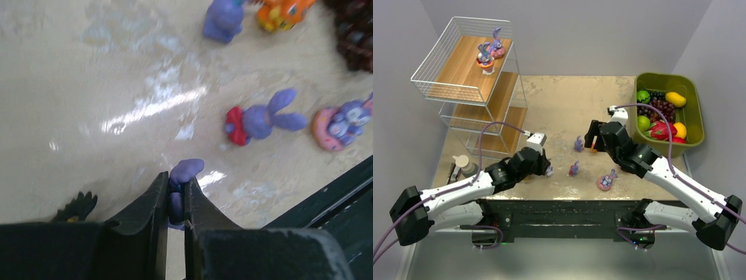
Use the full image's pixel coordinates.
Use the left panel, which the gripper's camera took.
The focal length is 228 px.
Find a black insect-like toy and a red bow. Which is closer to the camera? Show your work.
Black insect-like toy: at (75, 207), depth ~ 18.5 cm
Red bow: at (236, 134), depth ~ 24.7 cm
Compare the depths: 18.5 < 24.7
Answer: black insect-like toy
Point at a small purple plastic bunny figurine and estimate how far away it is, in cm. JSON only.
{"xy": [185, 172], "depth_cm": 12.4}
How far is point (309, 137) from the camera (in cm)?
30.4
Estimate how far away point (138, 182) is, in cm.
23.1
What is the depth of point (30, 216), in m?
0.199
